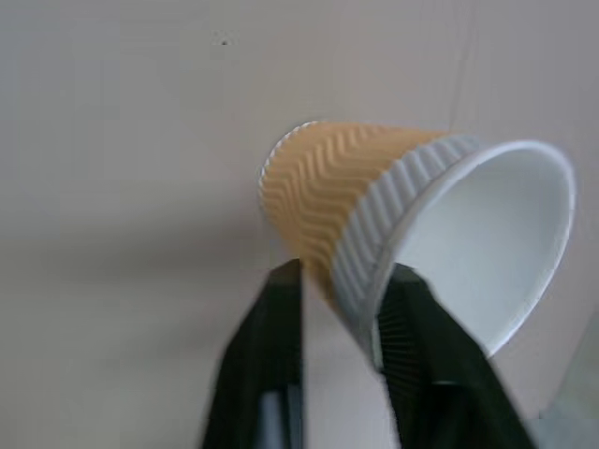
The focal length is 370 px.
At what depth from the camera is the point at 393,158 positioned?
0.266ft

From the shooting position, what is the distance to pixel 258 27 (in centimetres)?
12.9

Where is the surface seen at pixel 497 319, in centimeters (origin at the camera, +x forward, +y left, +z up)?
(11.3, -6.2, -2.9)

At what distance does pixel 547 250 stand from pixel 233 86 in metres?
0.113

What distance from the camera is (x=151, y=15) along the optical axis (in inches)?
4.34

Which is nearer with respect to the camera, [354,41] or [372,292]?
[372,292]

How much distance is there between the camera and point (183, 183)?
0.137 meters

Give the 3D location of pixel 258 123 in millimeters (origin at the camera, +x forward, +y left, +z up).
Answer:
(142, 14, 39)

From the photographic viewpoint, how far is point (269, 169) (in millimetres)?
143

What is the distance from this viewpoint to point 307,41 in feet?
0.463

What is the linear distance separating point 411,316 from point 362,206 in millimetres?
23

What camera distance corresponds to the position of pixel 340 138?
11.3 centimetres

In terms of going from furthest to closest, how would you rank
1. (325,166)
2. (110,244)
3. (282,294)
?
(110,244)
(325,166)
(282,294)

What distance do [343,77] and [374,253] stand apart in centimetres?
10.6

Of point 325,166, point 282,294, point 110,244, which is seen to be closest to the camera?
point 282,294

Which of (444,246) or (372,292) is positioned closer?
(372,292)

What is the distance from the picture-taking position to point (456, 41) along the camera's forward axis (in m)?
0.178

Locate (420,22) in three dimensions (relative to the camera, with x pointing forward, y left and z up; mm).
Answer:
(165, -57, 91)

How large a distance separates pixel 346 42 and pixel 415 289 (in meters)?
0.117

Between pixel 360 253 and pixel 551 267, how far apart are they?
0.067 meters

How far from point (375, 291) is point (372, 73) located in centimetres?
12.0

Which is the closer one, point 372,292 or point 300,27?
point 372,292

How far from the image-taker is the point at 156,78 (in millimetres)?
119
